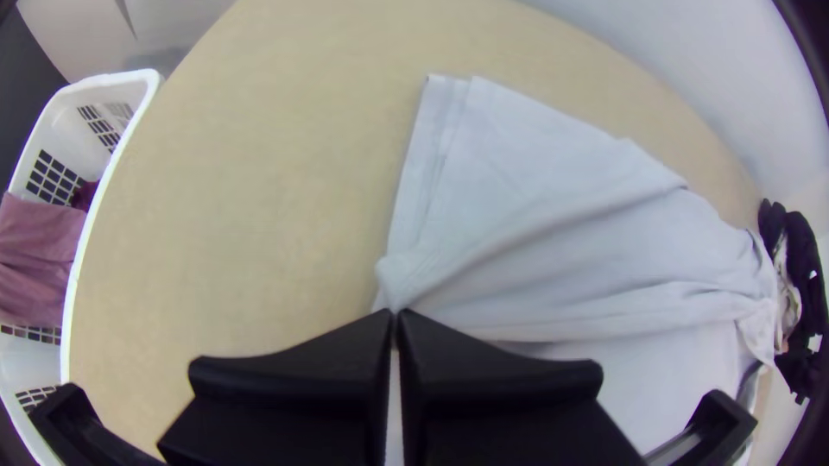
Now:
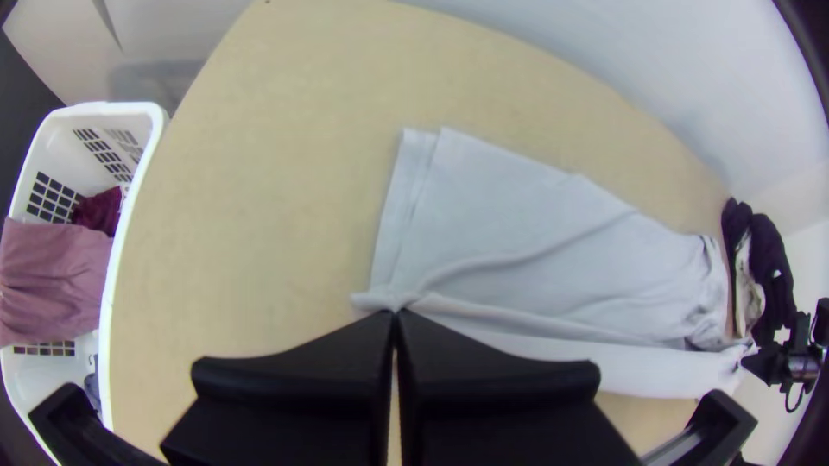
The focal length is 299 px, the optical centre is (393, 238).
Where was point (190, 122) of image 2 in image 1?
[185, 80]
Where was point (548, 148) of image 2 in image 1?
[589, 110]
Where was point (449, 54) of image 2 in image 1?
[472, 14]
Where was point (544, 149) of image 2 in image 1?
[585, 110]
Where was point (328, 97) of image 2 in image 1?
[339, 47]
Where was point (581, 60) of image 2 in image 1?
[607, 35]
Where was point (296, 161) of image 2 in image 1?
[298, 109]
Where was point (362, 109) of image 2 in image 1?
[378, 57]
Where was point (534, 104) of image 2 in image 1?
[567, 66]
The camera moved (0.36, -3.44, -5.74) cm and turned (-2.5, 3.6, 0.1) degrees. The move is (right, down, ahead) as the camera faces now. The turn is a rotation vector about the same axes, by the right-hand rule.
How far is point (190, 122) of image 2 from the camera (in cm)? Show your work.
Same point in image 1: (185, 80)
Lens distortion: too large to triangulate
Depth ~ 23.3 cm
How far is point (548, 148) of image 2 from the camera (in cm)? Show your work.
Same point in image 1: (589, 110)
Lens distortion: too large to triangulate
Depth ~ 28.1 cm
